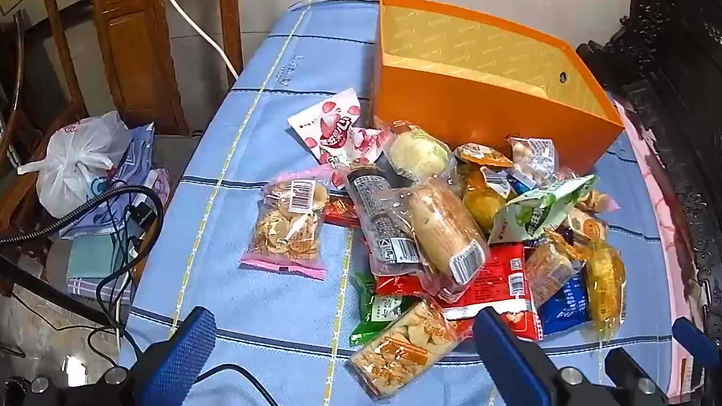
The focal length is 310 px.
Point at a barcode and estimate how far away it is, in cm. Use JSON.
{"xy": [300, 187], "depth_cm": 28.6}
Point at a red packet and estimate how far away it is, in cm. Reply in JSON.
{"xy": [498, 288], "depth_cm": 23.2}
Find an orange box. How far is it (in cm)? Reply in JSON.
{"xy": [487, 92], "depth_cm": 27.2}
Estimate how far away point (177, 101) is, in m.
0.633
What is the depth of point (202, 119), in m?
0.936
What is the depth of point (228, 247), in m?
0.308
